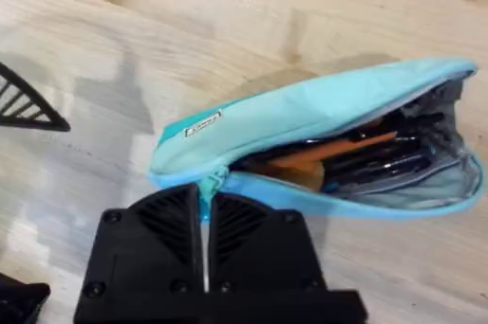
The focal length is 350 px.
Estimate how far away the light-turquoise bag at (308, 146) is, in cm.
24.8
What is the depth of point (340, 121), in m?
0.22
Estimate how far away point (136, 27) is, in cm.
31.7
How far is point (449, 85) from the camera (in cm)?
23.3
